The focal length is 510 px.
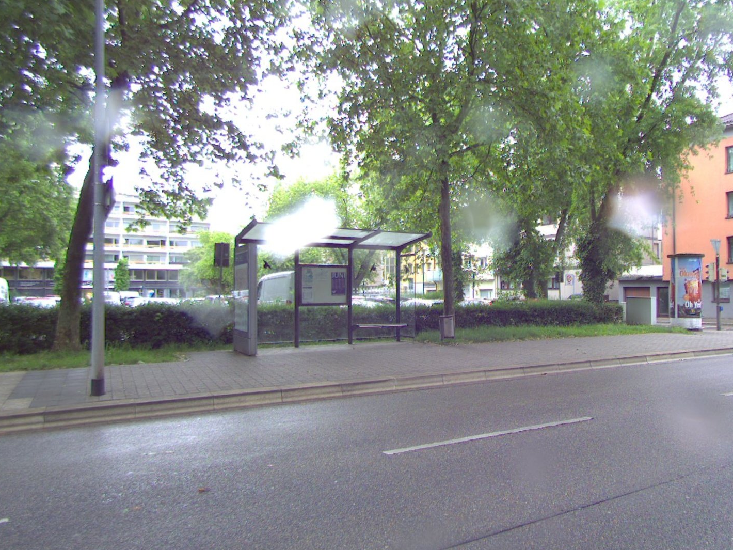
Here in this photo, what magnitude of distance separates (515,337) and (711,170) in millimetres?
27063

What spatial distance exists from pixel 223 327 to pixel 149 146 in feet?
19.5

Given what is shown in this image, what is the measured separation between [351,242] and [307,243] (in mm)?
1206

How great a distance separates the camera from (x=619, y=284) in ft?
125

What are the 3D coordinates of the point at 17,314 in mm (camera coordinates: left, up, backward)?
(7711, -838, -11694)

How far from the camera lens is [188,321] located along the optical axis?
13.5 metres

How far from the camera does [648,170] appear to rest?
16290 millimetres

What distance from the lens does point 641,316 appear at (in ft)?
67.9

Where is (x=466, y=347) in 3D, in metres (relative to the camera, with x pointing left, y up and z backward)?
(-2.38, -1.64, -11.85)

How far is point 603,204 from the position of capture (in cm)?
2015

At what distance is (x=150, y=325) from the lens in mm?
13000

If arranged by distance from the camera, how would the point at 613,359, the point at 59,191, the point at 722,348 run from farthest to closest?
the point at 59,191 → the point at 722,348 → the point at 613,359

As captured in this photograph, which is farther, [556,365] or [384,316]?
[384,316]

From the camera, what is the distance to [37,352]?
411 inches

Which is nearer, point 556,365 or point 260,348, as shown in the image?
point 556,365

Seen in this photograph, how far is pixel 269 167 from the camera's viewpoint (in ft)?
46.4

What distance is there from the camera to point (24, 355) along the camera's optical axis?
33.7 ft

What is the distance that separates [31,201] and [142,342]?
43.4 m

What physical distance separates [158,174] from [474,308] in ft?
36.4

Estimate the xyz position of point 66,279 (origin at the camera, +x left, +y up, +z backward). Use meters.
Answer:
(6.41, -0.10, -11.26)

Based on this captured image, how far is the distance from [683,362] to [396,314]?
23.2 feet

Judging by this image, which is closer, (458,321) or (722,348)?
(722,348)

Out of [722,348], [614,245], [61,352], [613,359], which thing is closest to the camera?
[61,352]
